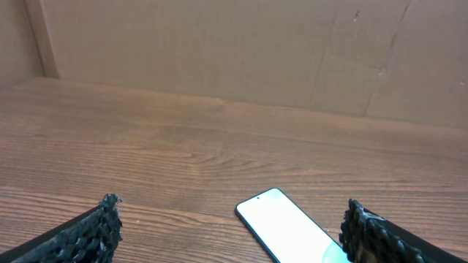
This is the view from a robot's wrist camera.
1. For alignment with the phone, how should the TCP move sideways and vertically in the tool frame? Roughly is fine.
About 7 centimetres right and 16 centimetres down.
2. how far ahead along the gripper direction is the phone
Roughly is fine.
Approx. 12 centimetres.
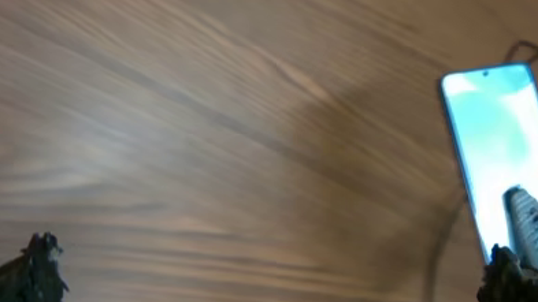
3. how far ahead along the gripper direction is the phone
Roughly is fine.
Approx. 19 centimetres.
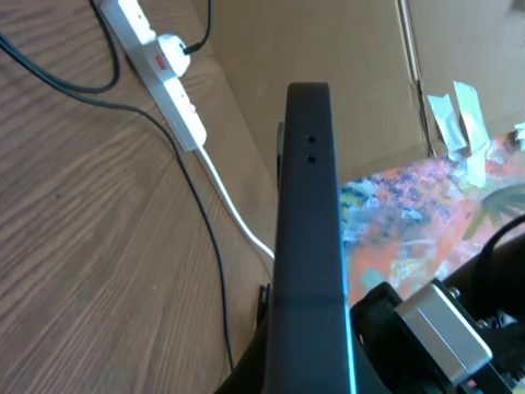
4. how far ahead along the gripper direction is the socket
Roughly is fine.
Approx. 40 centimetres.
